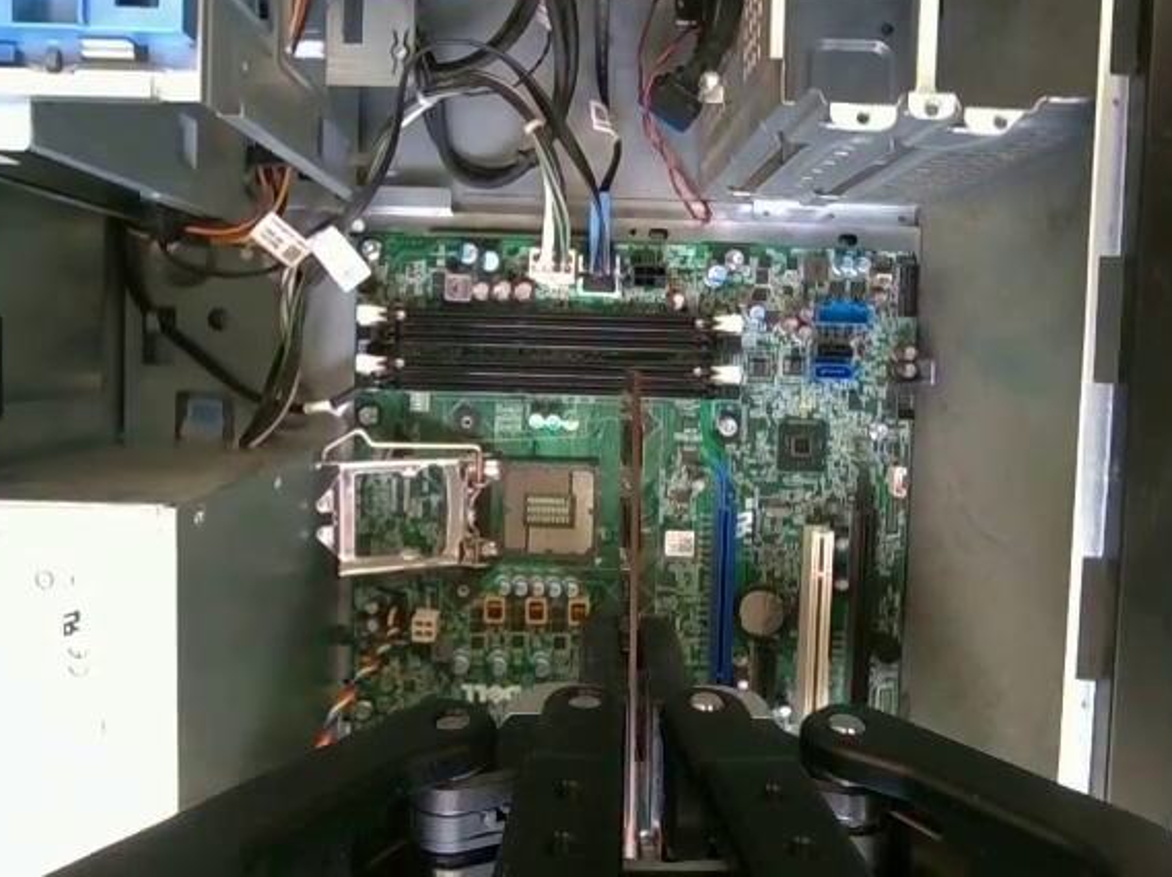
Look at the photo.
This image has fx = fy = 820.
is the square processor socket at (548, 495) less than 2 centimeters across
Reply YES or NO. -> NO.
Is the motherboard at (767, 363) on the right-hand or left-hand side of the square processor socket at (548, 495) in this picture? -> Right.
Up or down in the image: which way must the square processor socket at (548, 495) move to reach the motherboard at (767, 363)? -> Up.
